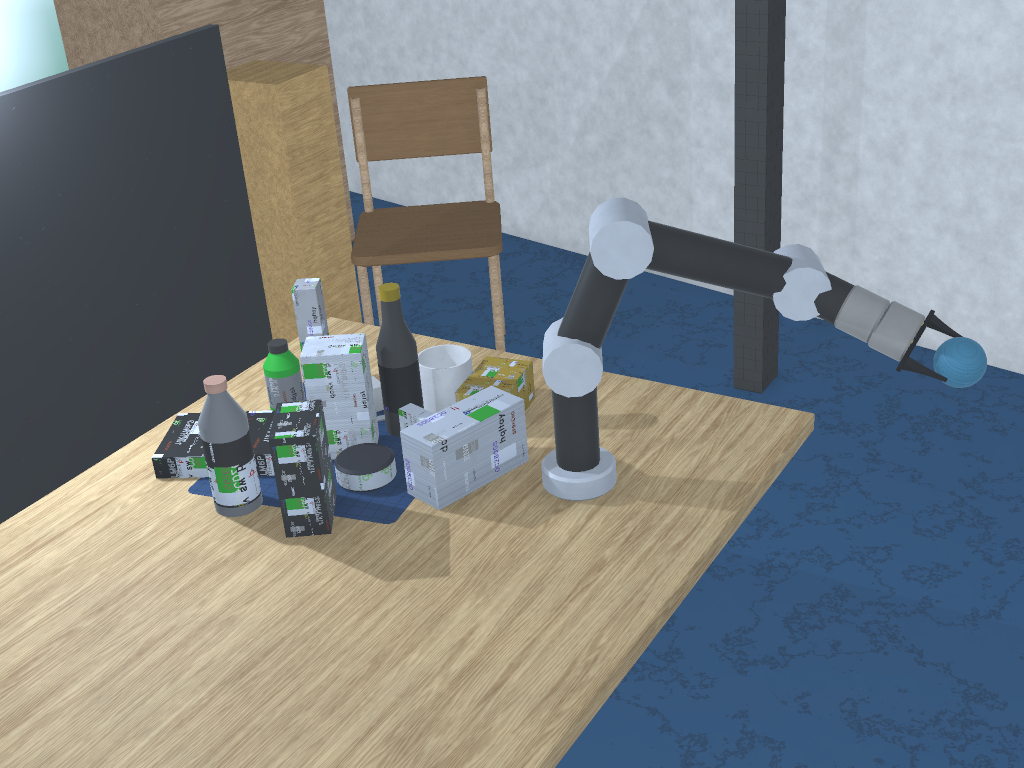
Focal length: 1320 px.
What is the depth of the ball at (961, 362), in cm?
161.9
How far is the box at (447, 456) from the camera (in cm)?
185.0
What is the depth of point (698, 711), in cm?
267.7
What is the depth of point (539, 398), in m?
2.054
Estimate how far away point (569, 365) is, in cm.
169.6
